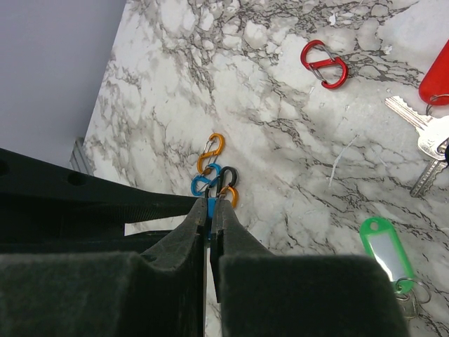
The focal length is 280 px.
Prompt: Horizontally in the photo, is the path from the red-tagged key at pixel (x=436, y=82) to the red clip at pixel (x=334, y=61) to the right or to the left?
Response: left

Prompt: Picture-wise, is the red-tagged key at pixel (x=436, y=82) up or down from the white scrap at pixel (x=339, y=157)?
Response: up

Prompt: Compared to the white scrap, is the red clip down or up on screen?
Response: up

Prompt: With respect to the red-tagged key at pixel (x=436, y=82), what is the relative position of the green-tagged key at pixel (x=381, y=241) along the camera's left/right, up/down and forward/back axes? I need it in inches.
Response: left by 0.9, down by 3.9 and forward by 0.7

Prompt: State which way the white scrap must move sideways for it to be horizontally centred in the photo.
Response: left

